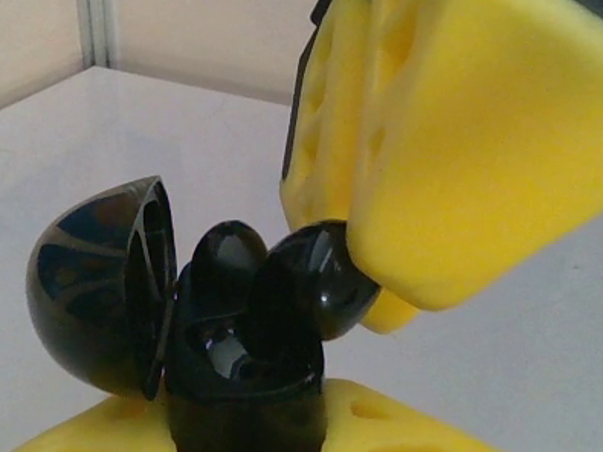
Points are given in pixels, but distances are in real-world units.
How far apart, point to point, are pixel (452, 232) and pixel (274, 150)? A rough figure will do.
Looks like 54 cm.
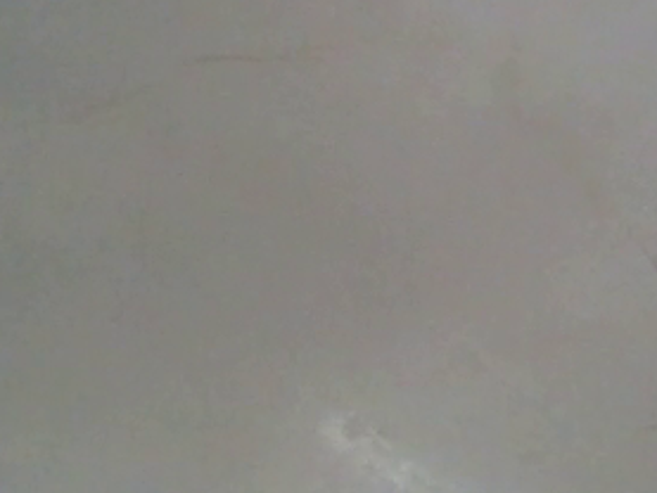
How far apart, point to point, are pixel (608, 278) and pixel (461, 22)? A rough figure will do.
Looks like 6 cm.
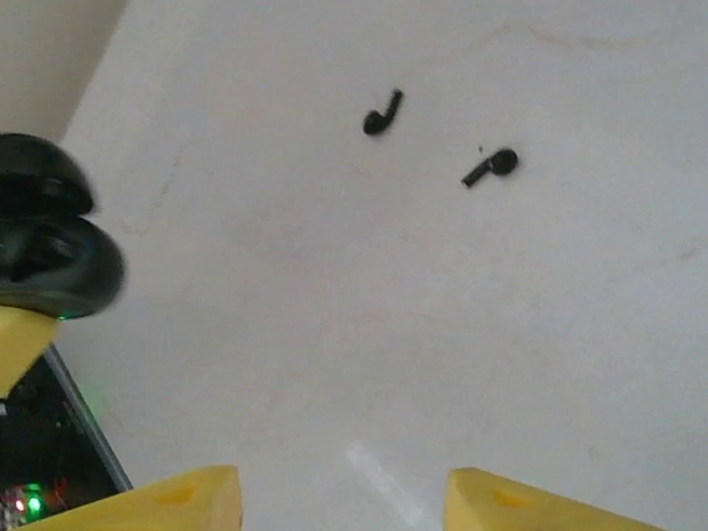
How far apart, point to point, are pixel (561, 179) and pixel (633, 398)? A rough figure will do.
Looks like 11 cm.
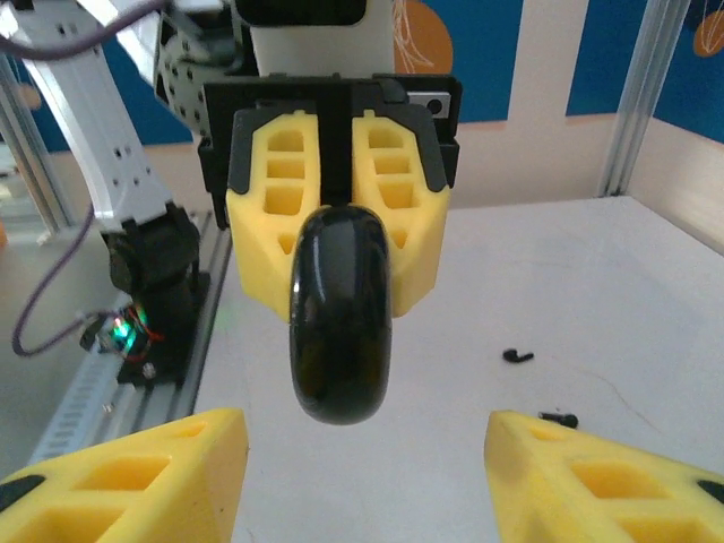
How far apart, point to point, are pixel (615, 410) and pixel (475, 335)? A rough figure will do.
Looks like 15 cm.
